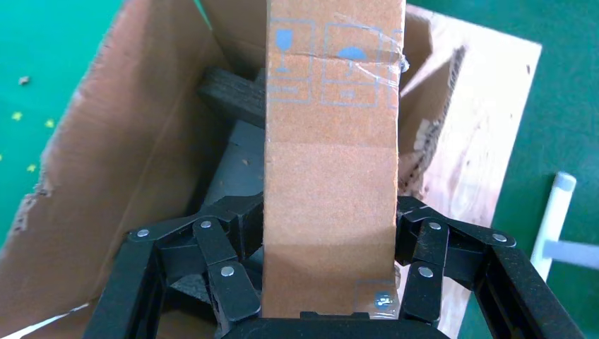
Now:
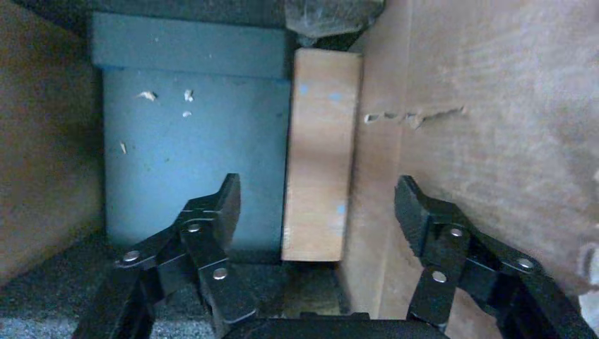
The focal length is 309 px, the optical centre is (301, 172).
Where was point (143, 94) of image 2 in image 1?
[242, 160]
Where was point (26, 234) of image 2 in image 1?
[159, 209]
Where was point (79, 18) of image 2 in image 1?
[230, 117]
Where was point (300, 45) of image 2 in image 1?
hidden
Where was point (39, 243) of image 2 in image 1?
[160, 216]
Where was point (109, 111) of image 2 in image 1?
[222, 162]
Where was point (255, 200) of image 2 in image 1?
hidden
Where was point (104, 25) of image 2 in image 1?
[241, 125]
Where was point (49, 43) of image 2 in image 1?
[211, 123]
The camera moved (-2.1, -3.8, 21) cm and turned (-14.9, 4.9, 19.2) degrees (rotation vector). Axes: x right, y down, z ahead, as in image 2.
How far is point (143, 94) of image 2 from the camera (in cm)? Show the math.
Match in image 1: (242, 160)
Lens distortion: small
Corrected for the turn = (242, 160) rotated by (14.9, -4.9, -19.2) degrees = (197, 104)
Disparity in x = 197 − 143 = 54 px
Pixels from centre = 197 − 301 = -104 px
Depth = (focal length × move right − pixels from centre × move ahead) / disparity = (309 × (-2.1) − (-104) × 21) / 54 = (-648.9 − (-2184)) / 54 = 1535.1 / 54 = 28.4 cm
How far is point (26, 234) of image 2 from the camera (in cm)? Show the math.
Match in image 1: (159, 209)
Lens distortion: small
Corrected for the turn = (159, 209) rotated by (14.9, -4.9, -19.2) degrees = (136, 180)
Disparity in x = 136 − 26 = 110 px
Pixels from centre = 136 − 301 = -165 px
Depth = (focal length × move right − pixels from centre × move ahead) / disparity = (309 × (-2.1) − (-165) × 21) / 110 = (-648.9 − (-3465)) / 110 = 2816.1 / 110 = 25.6 cm
